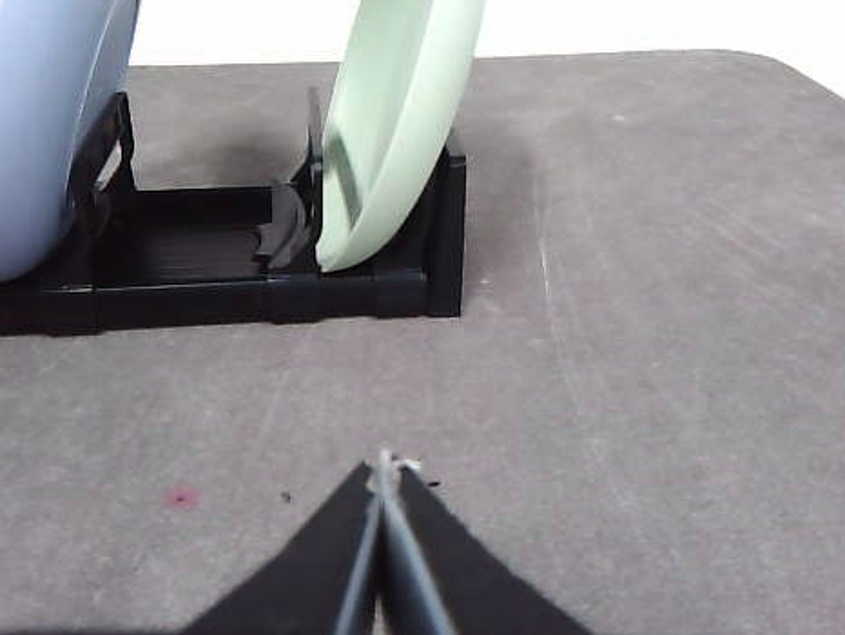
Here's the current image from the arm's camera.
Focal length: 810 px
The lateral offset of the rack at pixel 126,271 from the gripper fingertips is 13.3 cm to the left.
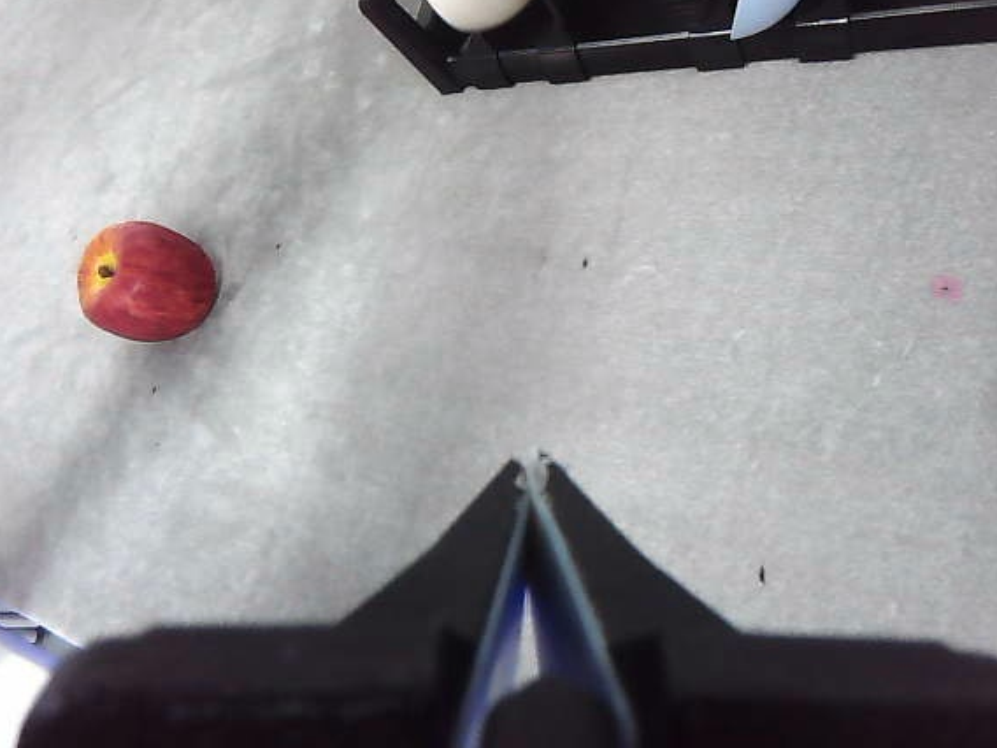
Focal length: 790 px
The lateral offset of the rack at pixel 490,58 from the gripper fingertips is 2.6 cm to the left.
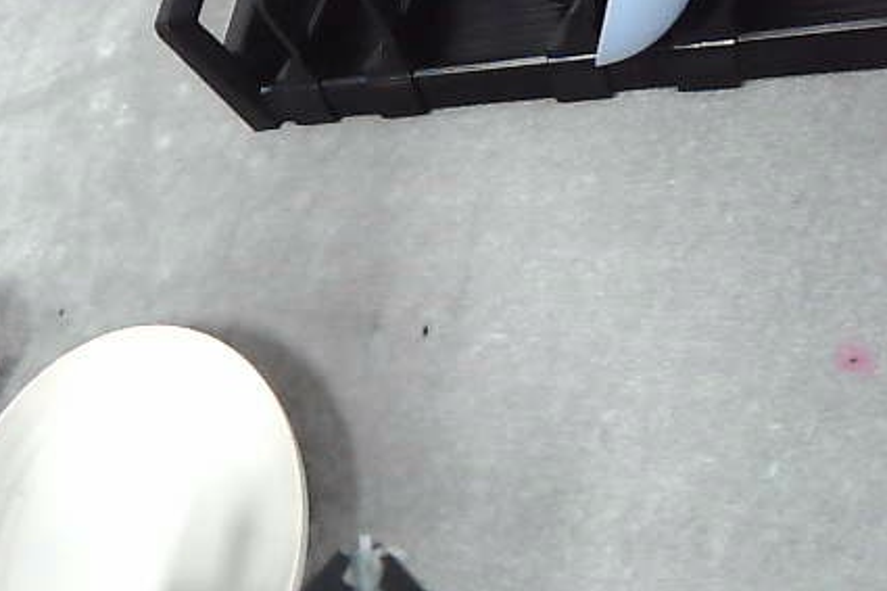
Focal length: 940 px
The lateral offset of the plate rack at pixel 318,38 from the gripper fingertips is 2.5 cm to the left.
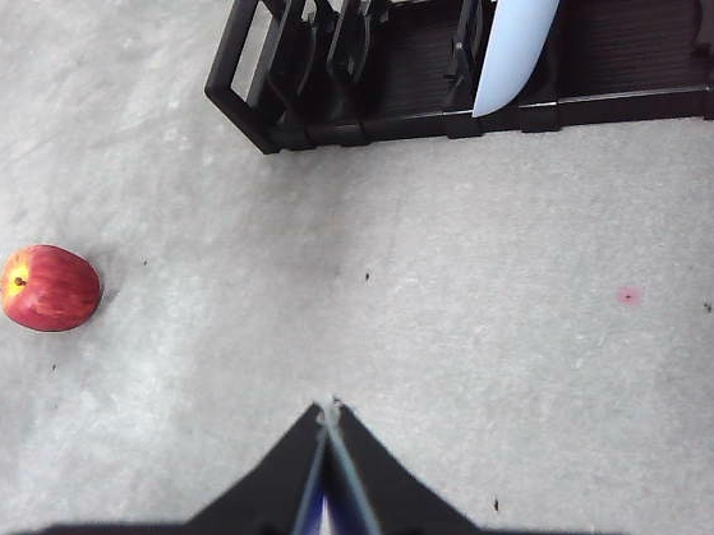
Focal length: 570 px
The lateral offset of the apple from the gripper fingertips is 22.6 cm to the left.
